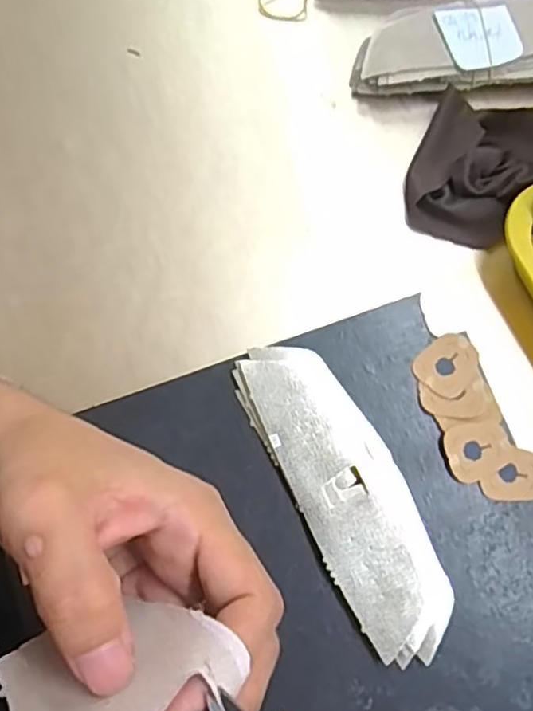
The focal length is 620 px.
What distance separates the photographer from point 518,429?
37.3 cm

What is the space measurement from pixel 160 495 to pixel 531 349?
312 millimetres

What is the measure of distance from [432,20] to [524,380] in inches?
10.16

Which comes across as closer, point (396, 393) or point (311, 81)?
point (396, 393)

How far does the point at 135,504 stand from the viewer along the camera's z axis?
0.628ft

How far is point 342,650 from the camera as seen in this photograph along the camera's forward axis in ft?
1.13

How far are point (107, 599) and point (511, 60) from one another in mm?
436

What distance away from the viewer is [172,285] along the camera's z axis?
0.42 meters

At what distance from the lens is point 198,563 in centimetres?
18.6

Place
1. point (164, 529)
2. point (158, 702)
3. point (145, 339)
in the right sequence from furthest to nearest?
point (145, 339) > point (164, 529) > point (158, 702)

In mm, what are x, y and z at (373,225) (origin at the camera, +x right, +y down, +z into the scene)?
(75, -92, 434)

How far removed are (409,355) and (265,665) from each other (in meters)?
0.24

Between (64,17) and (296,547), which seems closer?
(296,547)

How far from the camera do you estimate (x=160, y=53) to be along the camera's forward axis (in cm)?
46.3

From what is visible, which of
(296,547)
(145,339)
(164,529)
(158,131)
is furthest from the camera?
(158,131)

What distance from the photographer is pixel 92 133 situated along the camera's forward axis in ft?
1.48

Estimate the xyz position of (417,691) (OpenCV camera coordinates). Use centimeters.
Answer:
(8.3, 18.6, 33.7)

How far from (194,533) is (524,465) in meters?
0.25

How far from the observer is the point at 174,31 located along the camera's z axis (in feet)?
1.52

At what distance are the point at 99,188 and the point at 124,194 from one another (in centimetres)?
1.8

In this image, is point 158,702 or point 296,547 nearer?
point 158,702

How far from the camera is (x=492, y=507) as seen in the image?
14.23 inches

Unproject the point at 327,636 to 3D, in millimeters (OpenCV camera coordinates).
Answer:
(34, 159, 347)
